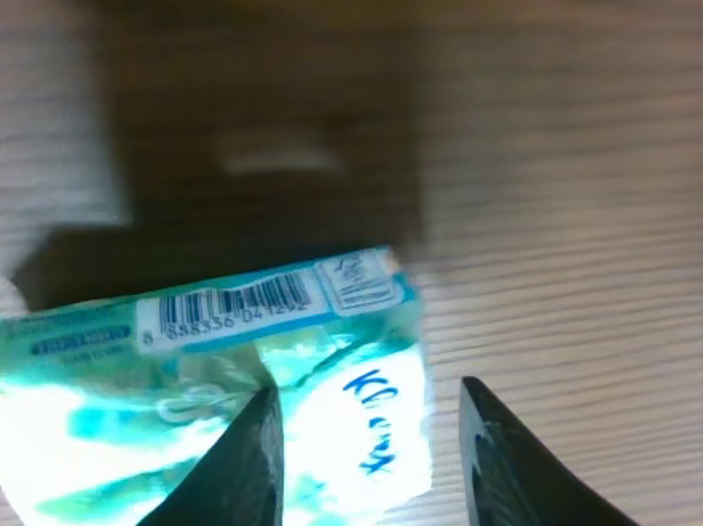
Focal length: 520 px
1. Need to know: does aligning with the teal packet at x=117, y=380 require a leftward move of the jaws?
Yes
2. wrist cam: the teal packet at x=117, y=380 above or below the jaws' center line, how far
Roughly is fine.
16 mm up
